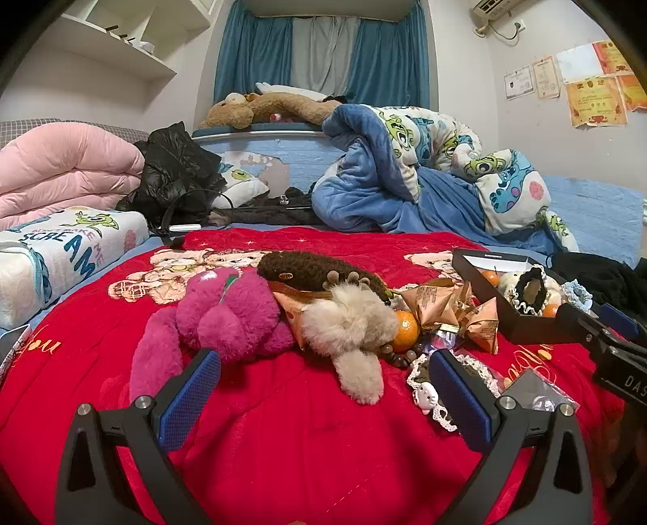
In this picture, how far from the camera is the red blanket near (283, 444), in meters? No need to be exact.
About 0.12 meters
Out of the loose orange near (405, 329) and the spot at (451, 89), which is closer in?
The loose orange near (405, 329)
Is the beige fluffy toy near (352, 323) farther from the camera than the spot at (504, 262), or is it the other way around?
The spot at (504, 262)
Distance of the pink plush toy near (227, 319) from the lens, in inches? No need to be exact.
About 6 inches
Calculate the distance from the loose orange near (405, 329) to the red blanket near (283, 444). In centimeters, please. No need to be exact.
About 14 centimeters
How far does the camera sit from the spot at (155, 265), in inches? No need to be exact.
About 15 inches
